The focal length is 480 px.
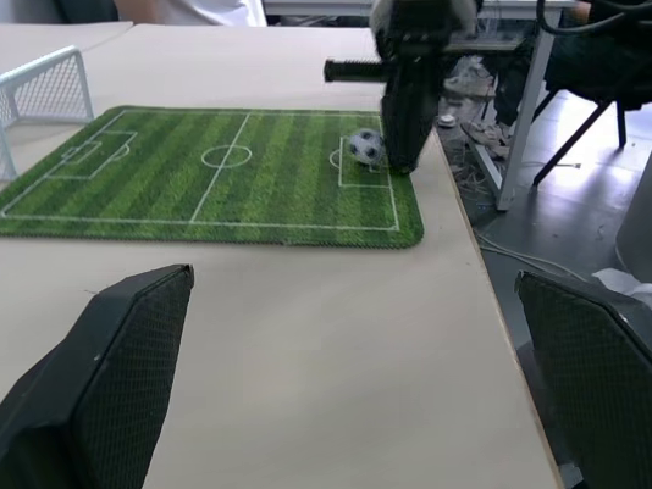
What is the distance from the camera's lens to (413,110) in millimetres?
277

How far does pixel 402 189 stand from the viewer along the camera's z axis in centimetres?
27.5

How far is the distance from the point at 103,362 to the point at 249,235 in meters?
0.173

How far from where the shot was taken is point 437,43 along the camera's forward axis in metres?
0.261

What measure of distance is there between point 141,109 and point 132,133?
0.054 m

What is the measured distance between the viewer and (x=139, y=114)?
38.3cm

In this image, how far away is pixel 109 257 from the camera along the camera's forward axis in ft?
0.724

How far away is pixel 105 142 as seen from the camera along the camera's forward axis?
13.16 inches

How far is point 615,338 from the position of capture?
7.1cm

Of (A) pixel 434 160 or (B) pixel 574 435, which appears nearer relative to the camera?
(B) pixel 574 435

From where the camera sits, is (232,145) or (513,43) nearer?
(513,43)

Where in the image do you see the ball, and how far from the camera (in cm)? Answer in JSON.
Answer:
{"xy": [365, 148], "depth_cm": 30.4}

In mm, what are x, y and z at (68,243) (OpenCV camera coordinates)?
(-125, -1, 231)

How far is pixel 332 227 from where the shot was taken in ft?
0.791

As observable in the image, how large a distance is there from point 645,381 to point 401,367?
11.0 centimetres

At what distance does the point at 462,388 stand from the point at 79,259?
175 millimetres

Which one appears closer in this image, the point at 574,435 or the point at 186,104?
the point at 574,435

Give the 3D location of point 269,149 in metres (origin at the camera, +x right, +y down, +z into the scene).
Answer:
(-0.038, -0.064, 0.324)
